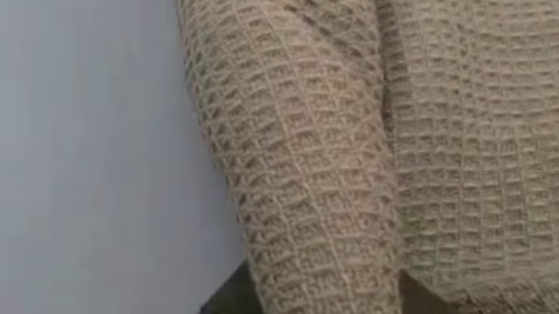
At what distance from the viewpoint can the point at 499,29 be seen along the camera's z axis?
0.156 m

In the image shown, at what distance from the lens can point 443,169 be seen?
5.23 inches

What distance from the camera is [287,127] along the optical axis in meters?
0.088

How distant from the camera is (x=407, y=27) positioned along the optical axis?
0.484 feet

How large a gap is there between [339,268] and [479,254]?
0.060 metres

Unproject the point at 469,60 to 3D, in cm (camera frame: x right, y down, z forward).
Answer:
(5.1, -2.6, 14.8)

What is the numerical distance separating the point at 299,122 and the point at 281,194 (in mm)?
13

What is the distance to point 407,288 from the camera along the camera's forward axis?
0.083 m

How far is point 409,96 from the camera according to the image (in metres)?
0.139

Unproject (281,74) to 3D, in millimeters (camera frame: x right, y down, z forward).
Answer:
(0, -14, 92)

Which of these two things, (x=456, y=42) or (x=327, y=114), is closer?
(x=327, y=114)

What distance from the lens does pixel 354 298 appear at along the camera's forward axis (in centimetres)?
7.4

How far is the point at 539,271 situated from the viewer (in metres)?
0.120

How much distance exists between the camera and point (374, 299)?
0.074 metres

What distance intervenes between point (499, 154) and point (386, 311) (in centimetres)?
8.0

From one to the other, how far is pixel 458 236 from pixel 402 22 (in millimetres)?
59

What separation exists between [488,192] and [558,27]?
2.42 inches

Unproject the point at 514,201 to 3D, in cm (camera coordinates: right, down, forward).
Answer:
(5.7, 1.1, 13.1)
